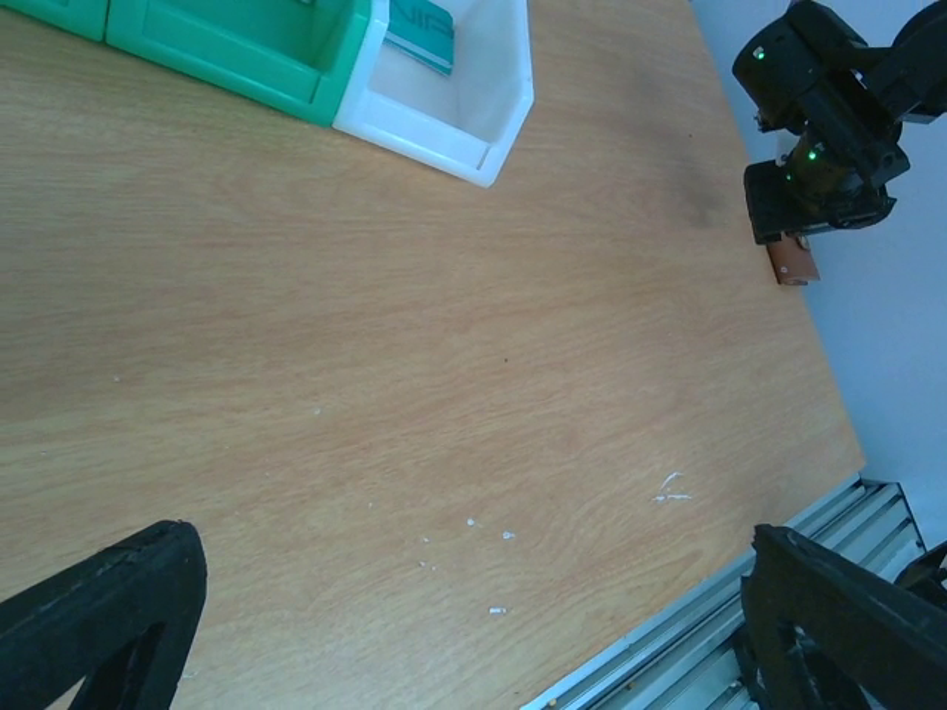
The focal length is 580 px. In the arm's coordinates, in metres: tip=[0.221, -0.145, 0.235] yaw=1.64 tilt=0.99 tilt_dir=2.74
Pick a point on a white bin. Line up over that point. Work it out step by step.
White bin: at (452, 129)
Going straight down, the gripper lands at: (196, 570)
Offset right in the image ≈ 0.101 m
Offset up in the image ≈ 0.282 m
Image right, in the arm's axes = (cos(yaw), sin(yaw)) = (cos(1.64), sin(1.64)) = (-0.069, 0.998)
Image up, in the arm's axes = (-sin(yaw), cos(yaw)) = (-0.998, -0.069)
Move = offset right × image right + offset up × image up = 0.101 × (-0.069, 0.998) + 0.282 × (-0.998, -0.069) = (-0.288, 0.081) m
Goal = tip + move = (0.221, -0.145) + (-0.288, 0.081) = (-0.067, -0.064) m
Length of the move = √((-0.288)² + 0.081²) = 0.299 m
Lined up before moving (within 0.02 m)? 0.299 ≥ 0.02, so no
